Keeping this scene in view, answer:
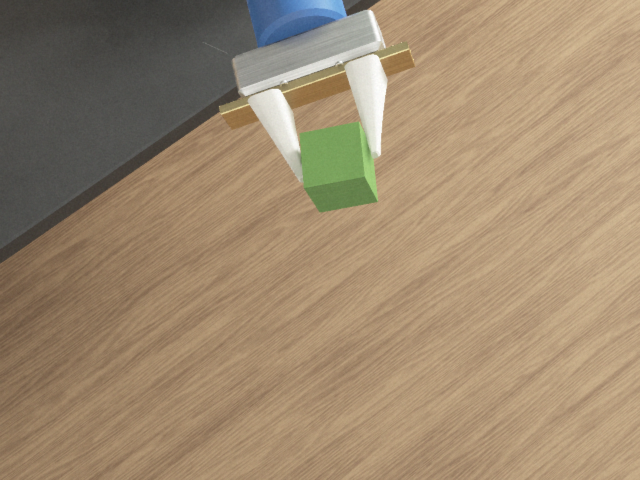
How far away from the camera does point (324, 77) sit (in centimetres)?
65.8

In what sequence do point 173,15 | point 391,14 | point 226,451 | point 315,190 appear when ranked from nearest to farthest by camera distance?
point 315,190
point 173,15
point 226,451
point 391,14

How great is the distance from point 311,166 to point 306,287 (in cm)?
112.8

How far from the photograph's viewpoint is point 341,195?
2.097 ft

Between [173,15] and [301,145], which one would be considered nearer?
[301,145]

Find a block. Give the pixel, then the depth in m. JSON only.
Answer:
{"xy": [338, 167], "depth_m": 0.626}

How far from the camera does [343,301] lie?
1.747 m

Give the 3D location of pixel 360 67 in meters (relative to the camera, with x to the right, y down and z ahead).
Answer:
(0.023, -0.097, 0.648)

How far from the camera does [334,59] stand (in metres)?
0.658

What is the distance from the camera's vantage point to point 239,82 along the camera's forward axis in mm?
668

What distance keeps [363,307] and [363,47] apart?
1.110 metres

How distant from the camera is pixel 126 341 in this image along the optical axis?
1.730 m

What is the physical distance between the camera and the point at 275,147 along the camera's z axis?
1.817 meters

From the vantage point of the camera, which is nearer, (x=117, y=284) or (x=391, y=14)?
(x=117, y=284)

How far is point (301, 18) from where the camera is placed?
2.171ft

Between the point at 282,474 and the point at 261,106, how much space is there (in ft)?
3.612

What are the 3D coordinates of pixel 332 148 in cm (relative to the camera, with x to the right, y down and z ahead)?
(0.7, -5.0, 63.2)

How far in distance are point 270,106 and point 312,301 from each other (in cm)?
110.4
